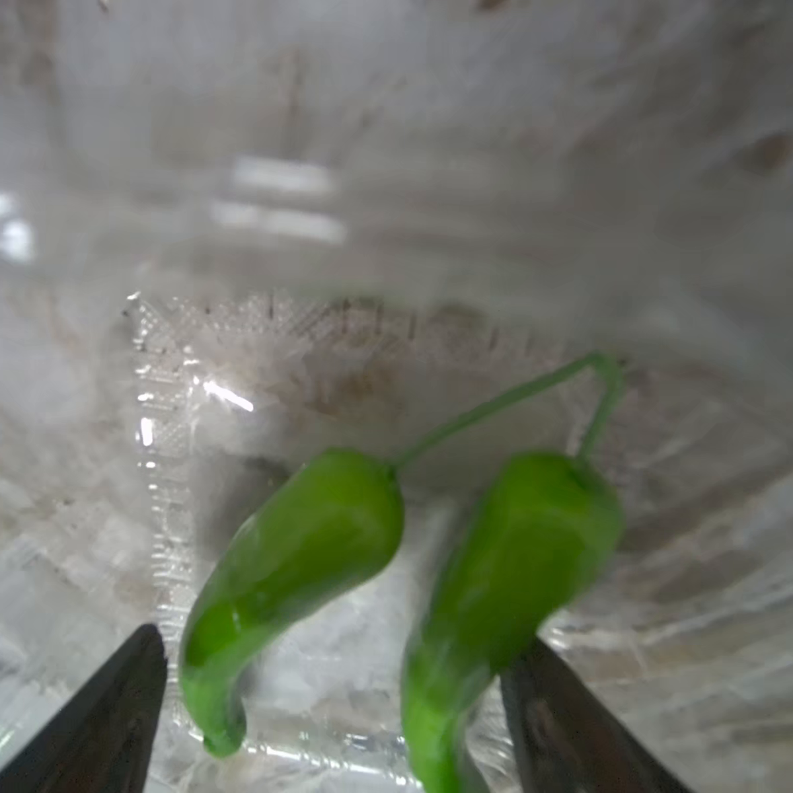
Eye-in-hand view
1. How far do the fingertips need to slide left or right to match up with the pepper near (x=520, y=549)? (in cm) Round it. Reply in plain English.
Measured sideways from the fingers, the position of the pepper near (x=520, y=549) is 3 cm right.
